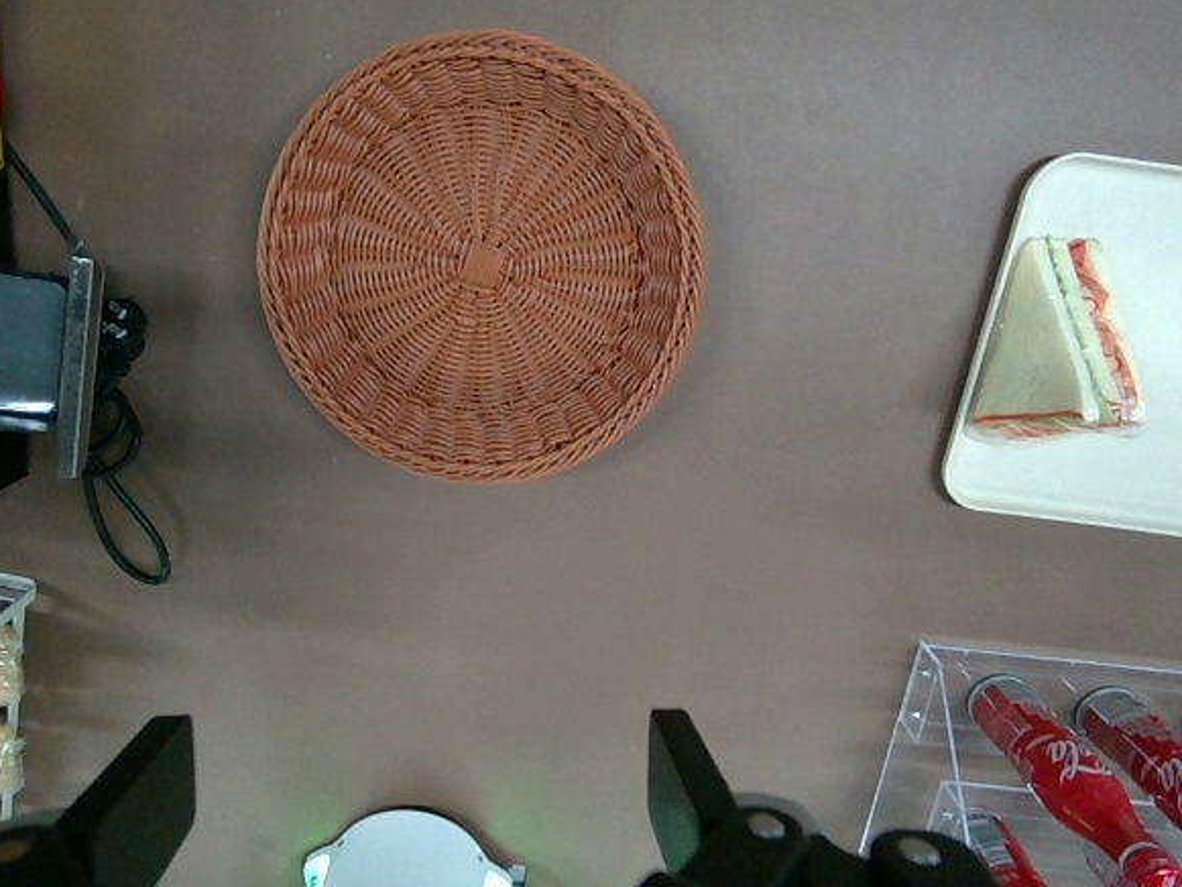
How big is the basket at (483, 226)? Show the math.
Real size ≈ 29.3 cm
Edges: (481, 33), (481, 481)
Size in the image = 481 - 33 = 448 px
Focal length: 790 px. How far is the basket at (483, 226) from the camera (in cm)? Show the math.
Distance = focal length × real size / size in the image = 790 × 29.3 / 448 = 51.7 cm
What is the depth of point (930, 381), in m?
0.588
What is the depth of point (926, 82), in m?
0.533
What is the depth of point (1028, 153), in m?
0.543
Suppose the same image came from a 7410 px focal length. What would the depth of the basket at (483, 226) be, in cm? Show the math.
Distance = focal length × real size / size in the image = 7410 × 29.3 / 448 = 484.6 cm
